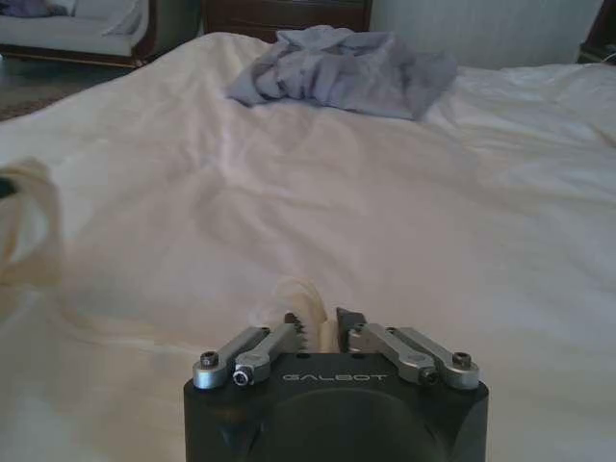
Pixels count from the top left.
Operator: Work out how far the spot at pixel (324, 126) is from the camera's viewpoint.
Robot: Approx. 67.2 centimetres
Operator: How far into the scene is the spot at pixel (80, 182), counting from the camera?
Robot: Approx. 45.7 centimetres
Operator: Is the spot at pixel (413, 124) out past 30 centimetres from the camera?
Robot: Yes
